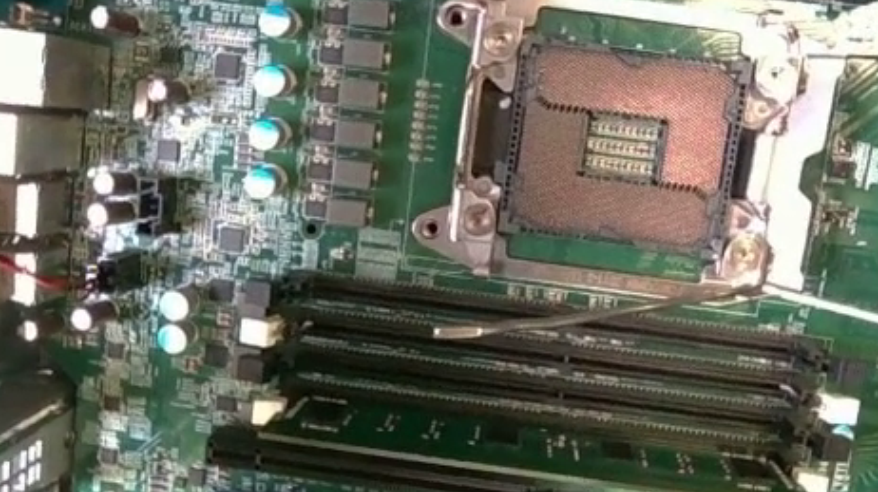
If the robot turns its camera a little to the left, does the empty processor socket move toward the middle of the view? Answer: no
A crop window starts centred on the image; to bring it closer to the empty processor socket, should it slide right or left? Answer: right
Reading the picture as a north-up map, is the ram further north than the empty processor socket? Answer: no
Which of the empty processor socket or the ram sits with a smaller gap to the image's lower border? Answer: the ram
